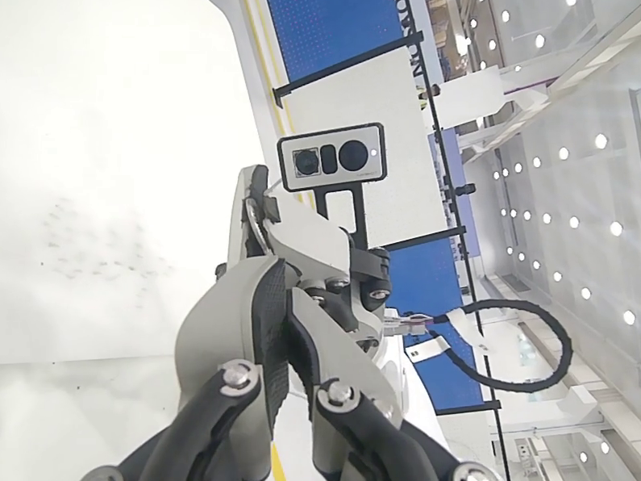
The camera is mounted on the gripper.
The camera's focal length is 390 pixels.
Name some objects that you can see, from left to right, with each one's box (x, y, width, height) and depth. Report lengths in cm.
- white barrier panel: [285, 48, 162, 197], 295.2 cm
- blue barrier panel: [387, 238, 97, 172], 305.3 cm
- white barrier panel: [424, 66, 82, 63], 423.0 cm

